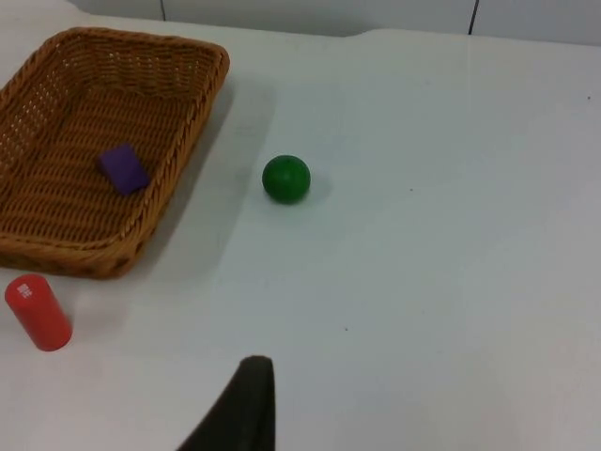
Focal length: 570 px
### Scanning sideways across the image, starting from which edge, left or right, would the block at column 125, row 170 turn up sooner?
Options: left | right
left

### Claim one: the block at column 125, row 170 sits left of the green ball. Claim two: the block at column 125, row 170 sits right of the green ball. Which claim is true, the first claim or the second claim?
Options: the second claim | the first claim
the first claim

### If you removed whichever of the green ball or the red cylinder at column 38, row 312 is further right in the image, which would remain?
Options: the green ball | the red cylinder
the red cylinder

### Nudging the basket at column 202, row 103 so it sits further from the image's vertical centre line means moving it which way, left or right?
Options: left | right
left

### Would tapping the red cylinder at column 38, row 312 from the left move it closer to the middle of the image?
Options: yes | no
yes

